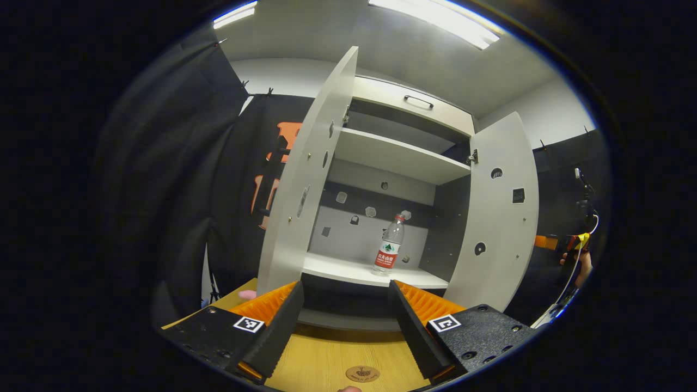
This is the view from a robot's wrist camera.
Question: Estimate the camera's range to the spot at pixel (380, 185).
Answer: Roughly 71.4 cm

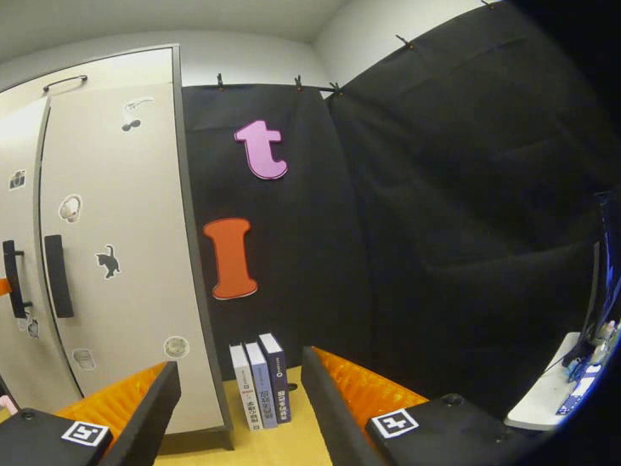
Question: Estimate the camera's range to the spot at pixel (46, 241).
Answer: Roughly 29.1 cm

